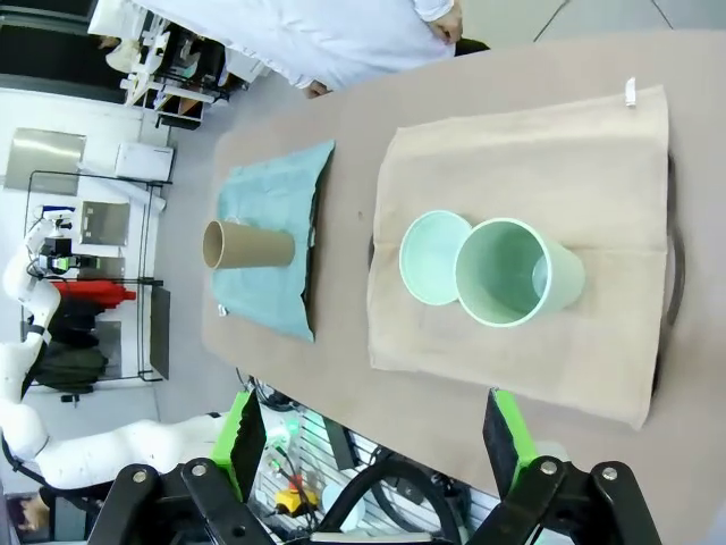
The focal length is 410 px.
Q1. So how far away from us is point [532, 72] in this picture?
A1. Roughly 44.8 centimeters

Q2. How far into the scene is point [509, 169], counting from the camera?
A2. Roughly 46.7 centimeters

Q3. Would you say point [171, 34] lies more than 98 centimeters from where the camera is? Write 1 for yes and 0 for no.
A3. 1

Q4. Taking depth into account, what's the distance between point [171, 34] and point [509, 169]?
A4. Roughly 276.6 centimeters

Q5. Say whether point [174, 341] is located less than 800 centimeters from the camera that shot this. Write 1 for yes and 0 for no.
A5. 1

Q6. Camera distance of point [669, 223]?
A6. Roughly 33.6 centimeters

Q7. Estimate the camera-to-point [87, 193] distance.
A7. Roughly 324.8 centimeters

